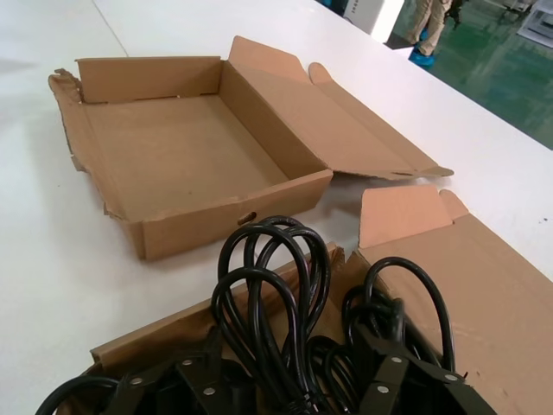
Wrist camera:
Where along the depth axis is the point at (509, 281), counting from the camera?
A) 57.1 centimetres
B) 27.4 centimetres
B
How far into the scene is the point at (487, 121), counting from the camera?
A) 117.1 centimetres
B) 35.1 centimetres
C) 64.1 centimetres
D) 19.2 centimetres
C
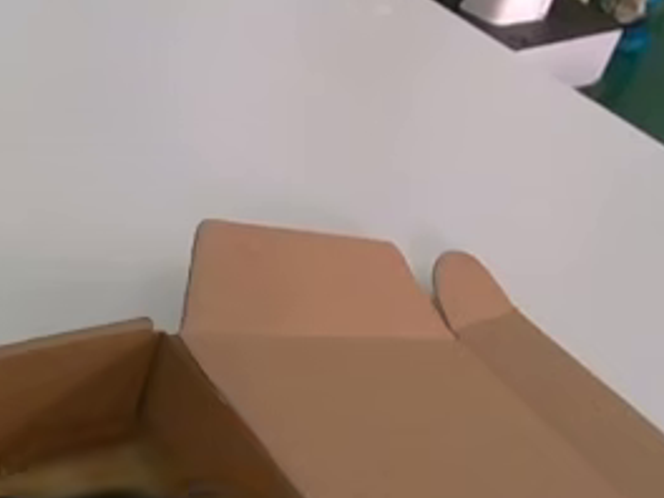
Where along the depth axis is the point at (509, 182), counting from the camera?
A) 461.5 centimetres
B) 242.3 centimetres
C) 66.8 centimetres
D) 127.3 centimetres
C
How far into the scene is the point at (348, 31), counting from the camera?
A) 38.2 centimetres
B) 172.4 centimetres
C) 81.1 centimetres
C
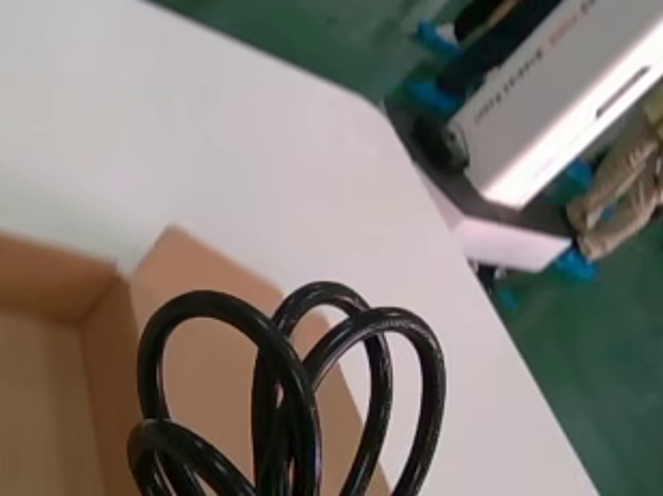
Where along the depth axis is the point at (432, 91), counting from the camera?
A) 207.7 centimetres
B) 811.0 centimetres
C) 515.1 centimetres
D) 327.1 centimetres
D
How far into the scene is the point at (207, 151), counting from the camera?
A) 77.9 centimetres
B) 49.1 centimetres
A
